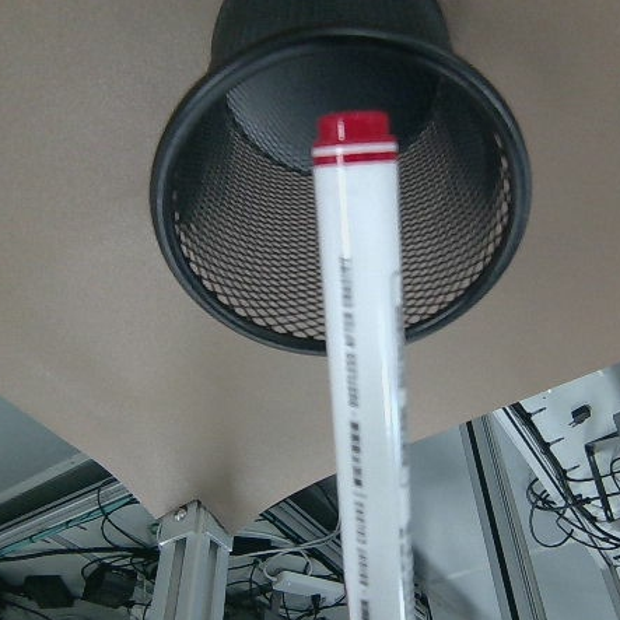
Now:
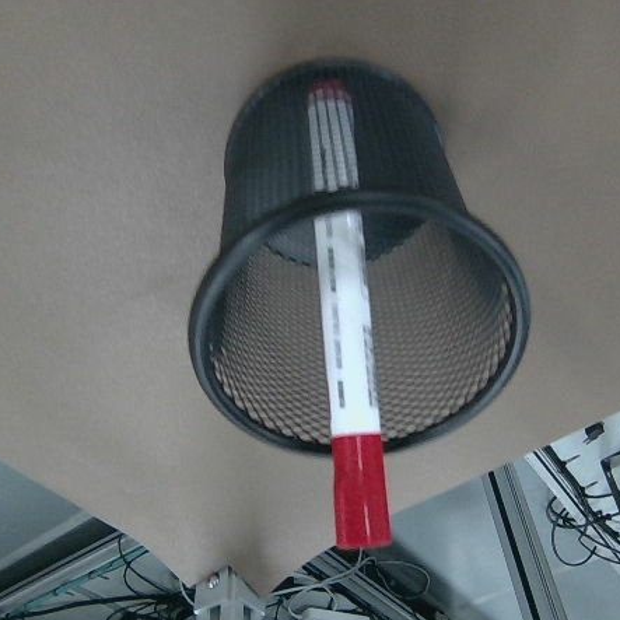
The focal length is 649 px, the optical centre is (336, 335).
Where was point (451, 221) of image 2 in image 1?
[449, 74]
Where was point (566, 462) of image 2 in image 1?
[550, 444]
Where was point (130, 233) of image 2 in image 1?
[108, 121]
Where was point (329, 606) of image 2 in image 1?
[304, 571]
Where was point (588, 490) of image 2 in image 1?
[570, 473]
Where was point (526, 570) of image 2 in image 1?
[502, 542]
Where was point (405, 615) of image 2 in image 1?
hidden
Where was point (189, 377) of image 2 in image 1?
[166, 291]
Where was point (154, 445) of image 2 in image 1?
[126, 364]
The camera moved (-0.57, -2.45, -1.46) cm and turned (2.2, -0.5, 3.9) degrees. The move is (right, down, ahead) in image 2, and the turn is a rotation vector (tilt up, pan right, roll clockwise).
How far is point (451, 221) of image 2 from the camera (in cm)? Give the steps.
Match in image 1: (449, 74)
Lens distortion: small
Without the rotation = (449, 74) rotated by (-2.2, 0.5, -3.9) degrees = (436, 95)
Shift in y = 95 - 221 = -126 px
Pixels from centre = 95 - 335 = -240 px
Depth = (focal length * move down - pixels from centre * move ahead) / shift = (649 * (-2.45) - (-240) * (-1.46)) / (-126) = (-1590.05 - 350.4) / (-126) = -1940.45 / (-126) = 15.4 cm
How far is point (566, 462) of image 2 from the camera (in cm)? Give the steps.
Match in image 1: (550, 444)
Lens distortion: small
Without the rotation = (550, 444) rotated by (-2.2, 0.5, -3.9) degrees = (566, 455)
Shift in y = 455 - 462 = -7 px, too small to triangulate
Estimated depth ≈ 162.6 cm
